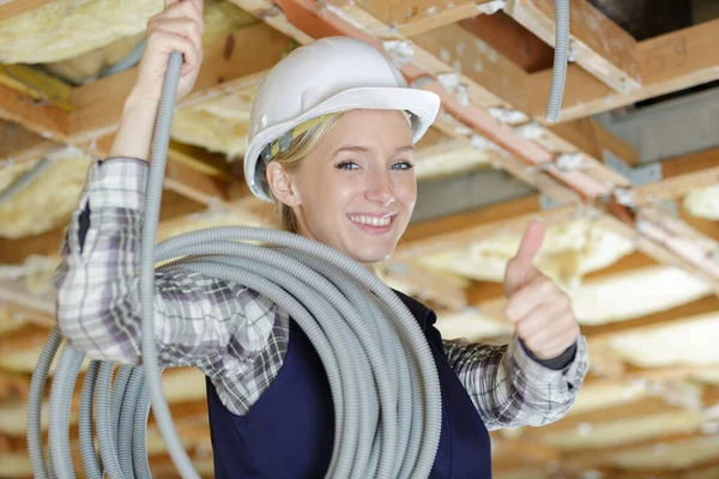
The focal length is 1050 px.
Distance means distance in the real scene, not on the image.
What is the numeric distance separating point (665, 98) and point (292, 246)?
2.38 m

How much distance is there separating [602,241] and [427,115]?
231 centimetres

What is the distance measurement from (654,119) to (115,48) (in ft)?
6.07

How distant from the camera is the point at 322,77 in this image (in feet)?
6.23

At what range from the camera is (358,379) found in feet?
5.25

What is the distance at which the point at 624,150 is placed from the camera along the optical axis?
3654 millimetres

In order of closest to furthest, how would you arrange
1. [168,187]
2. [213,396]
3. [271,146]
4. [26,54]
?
[213,396] < [271,146] < [26,54] < [168,187]

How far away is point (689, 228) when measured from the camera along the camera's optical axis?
3.89m

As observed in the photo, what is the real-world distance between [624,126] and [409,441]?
7.86 feet

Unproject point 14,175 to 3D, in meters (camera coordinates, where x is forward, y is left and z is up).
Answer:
(3.70, 1.22, 0.23)

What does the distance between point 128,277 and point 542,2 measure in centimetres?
153

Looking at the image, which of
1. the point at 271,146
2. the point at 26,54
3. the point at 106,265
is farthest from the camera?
the point at 26,54

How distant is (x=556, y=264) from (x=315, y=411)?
292 cm

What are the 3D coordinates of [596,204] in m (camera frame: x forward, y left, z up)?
(3.72, -0.84, 0.13)

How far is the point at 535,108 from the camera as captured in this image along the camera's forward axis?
3.16 meters

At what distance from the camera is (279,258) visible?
5.47 feet

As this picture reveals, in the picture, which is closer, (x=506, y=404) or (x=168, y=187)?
(x=506, y=404)

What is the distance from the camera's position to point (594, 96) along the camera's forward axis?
10.1 ft

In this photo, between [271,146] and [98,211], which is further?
[271,146]

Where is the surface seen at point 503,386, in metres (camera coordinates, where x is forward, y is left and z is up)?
(1.87, -0.26, -0.26)

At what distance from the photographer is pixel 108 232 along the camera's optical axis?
1.39m

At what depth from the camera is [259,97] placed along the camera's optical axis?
77.2 inches

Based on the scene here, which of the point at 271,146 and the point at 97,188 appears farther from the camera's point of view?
the point at 271,146
